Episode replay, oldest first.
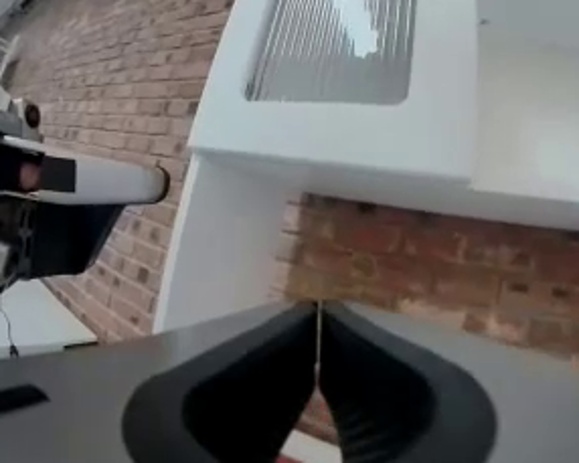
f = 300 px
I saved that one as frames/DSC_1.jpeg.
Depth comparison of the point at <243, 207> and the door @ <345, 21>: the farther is the point at <243, 207>.
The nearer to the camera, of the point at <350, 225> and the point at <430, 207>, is the point at <430, 207>.
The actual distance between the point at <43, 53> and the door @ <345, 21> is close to 2.181 metres.
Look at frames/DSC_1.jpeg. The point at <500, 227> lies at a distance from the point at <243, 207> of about 0.430 metres.
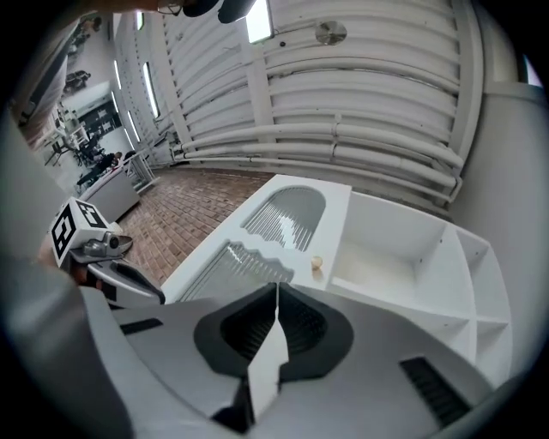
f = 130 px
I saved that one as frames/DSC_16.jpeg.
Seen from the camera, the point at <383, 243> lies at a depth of 0.433 metres.
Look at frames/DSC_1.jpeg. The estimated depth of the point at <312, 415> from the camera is 0.599 metres.
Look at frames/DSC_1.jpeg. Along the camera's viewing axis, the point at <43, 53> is 1.450 metres out.
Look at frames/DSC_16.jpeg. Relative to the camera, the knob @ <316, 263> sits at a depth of 0.215 metres.
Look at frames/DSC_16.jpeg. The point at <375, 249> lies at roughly 0.468 metres from the camera.
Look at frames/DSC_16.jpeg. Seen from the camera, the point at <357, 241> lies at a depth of 0.495 metres.
